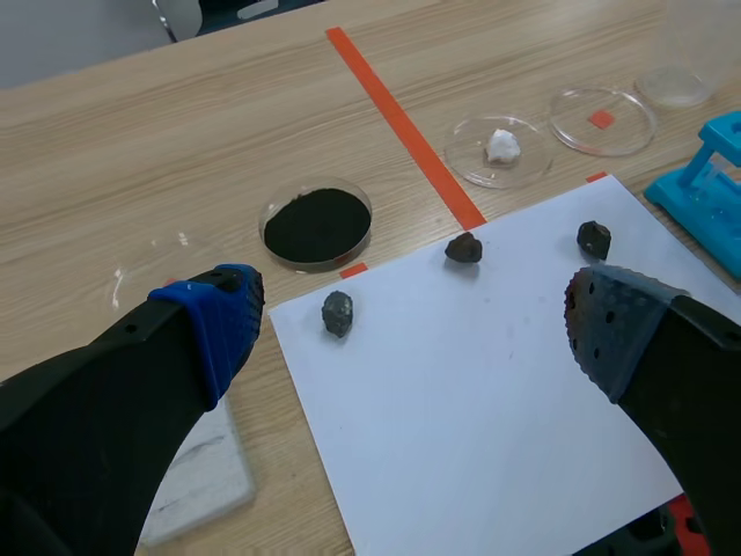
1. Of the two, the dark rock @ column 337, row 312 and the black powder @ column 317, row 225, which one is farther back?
the black powder
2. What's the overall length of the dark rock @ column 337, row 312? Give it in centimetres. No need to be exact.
3 centimetres
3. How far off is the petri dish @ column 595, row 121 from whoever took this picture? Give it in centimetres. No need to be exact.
41 centimetres
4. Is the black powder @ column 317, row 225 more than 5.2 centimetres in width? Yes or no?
yes
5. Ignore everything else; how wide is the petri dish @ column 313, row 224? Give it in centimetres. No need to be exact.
9 centimetres
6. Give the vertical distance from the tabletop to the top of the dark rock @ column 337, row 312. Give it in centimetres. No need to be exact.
2 centimetres
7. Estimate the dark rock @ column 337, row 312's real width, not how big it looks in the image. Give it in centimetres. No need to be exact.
2 centimetres
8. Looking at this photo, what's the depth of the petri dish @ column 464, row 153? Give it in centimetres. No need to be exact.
40 centimetres
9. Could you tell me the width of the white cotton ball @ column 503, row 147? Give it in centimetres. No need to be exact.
3 centimetres
